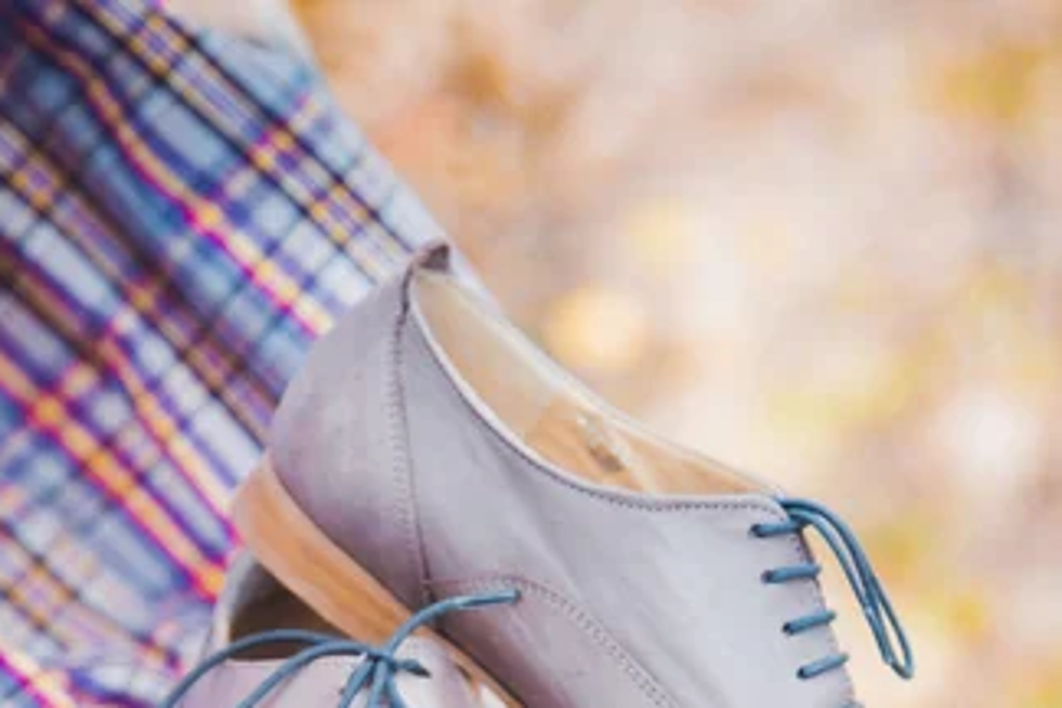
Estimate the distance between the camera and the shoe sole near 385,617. Around 0.59 m.
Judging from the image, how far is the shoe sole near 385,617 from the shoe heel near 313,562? ~0.02 m
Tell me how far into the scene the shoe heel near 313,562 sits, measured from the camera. About 0.59 m.
